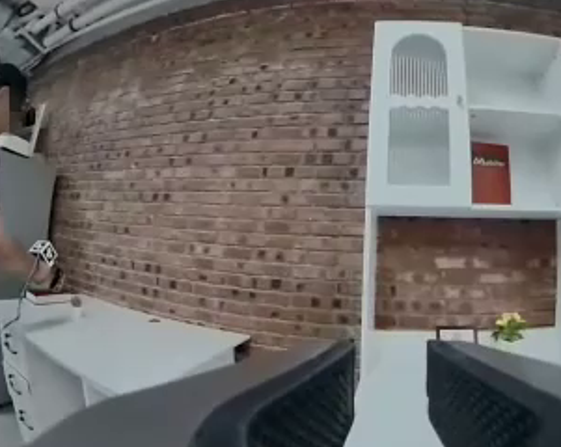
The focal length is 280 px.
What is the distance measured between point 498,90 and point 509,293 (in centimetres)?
84.1

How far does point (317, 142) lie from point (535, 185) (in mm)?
914

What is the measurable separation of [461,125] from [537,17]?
1.06 meters

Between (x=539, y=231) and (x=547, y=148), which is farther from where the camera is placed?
(x=539, y=231)

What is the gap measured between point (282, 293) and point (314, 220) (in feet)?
1.07

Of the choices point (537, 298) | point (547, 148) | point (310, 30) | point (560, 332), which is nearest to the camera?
point (560, 332)

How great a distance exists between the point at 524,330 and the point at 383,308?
0.55 metres

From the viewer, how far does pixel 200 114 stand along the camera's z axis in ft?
4.77

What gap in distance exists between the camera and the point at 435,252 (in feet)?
3.12

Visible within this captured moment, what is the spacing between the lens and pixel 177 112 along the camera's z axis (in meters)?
1.52

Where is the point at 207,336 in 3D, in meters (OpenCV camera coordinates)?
(-0.320, 0.466, 1.215)

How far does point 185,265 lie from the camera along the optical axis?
139.8 cm

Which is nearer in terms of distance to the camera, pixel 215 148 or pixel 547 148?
pixel 547 148

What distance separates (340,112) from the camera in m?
1.15

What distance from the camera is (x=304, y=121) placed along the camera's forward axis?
3.989 feet

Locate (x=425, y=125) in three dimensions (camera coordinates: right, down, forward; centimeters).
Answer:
(40.5, -28.8, 70.6)

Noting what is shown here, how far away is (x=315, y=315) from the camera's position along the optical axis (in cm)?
112.7

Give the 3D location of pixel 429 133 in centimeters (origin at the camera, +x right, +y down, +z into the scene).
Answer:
(41.3, -26.4, 70.0)

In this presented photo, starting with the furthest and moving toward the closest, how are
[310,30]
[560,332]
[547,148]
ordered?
[310,30] → [547,148] → [560,332]

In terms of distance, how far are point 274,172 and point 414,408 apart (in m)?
1.01

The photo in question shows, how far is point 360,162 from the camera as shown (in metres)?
1.10

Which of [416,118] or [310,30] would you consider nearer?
[416,118]

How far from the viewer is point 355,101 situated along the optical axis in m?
1.13
